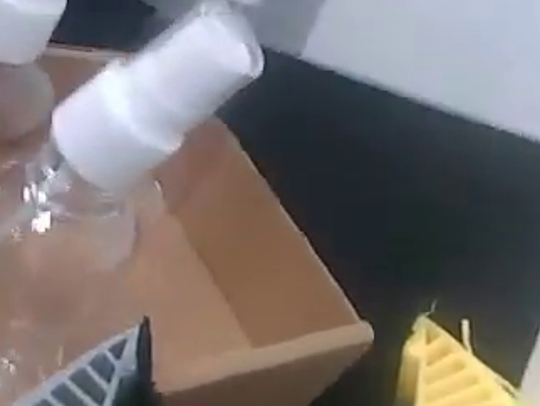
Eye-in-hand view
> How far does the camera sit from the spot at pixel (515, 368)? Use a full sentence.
The spot at pixel (515, 368) is at a depth of 38.8 centimetres.
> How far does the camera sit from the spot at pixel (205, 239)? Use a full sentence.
The spot at pixel (205, 239) is at a depth of 32.2 centimetres.
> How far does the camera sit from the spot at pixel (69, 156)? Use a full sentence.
The spot at pixel (69, 156) is at a depth of 15.7 centimetres.
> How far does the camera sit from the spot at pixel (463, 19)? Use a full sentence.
The spot at pixel (463, 19) is at a depth of 90.1 centimetres.
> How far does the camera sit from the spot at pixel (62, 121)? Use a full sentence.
The spot at pixel (62, 121) is at a depth of 15.6 centimetres.
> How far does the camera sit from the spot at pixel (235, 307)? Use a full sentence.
The spot at pixel (235, 307) is at a depth of 30.8 centimetres.
